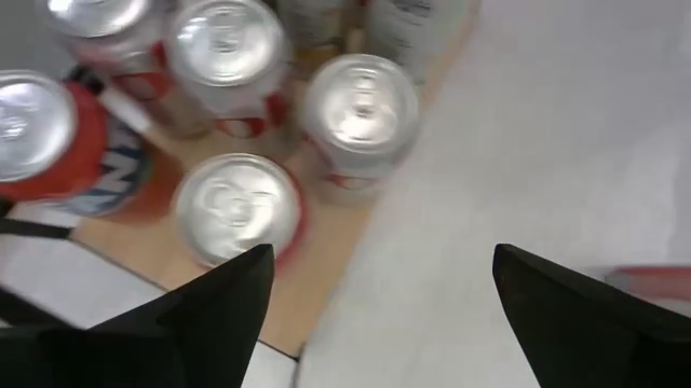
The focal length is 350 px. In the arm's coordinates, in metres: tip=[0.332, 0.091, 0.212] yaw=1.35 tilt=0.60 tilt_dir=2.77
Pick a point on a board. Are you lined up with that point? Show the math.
Board: pixel (325, 268)
Where the gripper would land if lowered straight down: (340, 274)
Gap right in the image ≈ -0.011 m
Gap up in the image ≈ 0.005 m
Image right, in the arm's axes = (cos(yaw), sin(yaw)) = (cos(1.35), sin(1.35)) = (0.219, 0.976)
Image up, in the arm's axes = (-sin(yaw), cos(yaw)) = (-0.976, 0.219)
Move = gap right · image right + gap up · image up = -0.011 · (0.219, 0.976) + 0.005 · (-0.976, 0.219) = (-0.007, -0.010) m
New position = tip + move = (0.332, 0.091) + (-0.007, -0.010) = (0.325, 0.081) m
Length of the move = √((-0.007)² + (-0.010)²) = 0.012 m
Lined up (within 0.02 m)? 0.012 < 0.02, so yes
